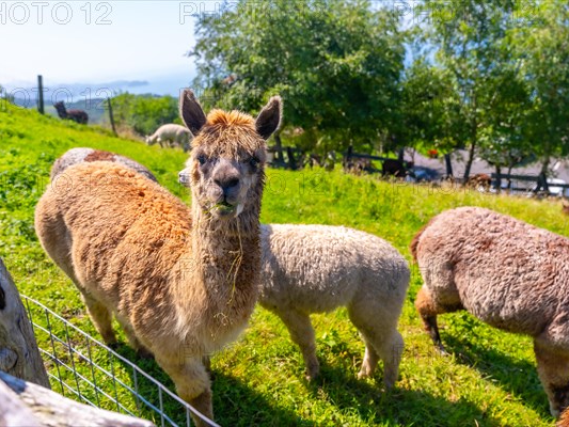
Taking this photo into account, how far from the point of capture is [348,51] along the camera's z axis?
1994 centimetres

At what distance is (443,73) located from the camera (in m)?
21.0

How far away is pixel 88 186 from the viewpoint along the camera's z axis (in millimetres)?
3976

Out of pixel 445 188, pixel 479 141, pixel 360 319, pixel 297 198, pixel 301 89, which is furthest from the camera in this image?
pixel 479 141

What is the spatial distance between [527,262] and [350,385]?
2.02 meters

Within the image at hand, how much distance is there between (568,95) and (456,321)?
18.8 metres

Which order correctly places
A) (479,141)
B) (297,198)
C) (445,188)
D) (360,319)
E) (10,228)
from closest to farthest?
(360,319)
(10,228)
(297,198)
(445,188)
(479,141)

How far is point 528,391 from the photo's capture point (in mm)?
4456

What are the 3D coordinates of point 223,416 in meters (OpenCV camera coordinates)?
(-0.49, 1.64, 3.64)

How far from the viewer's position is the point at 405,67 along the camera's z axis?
2246 centimetres

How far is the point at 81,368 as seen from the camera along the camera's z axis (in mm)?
3931

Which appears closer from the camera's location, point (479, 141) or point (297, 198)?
point (297, 198)

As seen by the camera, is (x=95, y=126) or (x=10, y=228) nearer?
(x=10, y=228)

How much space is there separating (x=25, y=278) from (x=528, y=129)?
2076cm

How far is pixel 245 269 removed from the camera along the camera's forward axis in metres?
2.83

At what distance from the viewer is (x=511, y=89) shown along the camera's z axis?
20.4 meters

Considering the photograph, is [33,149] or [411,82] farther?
[411,82]

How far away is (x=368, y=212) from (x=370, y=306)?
4.34 m

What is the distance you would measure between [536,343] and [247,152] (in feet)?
10.9

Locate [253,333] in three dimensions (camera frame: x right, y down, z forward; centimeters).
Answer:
(-32, 123, 462)

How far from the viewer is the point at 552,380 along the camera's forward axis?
13.4 feet

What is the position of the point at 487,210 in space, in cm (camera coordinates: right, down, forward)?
(219, -3, 488)

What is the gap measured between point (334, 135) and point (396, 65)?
4240 mm
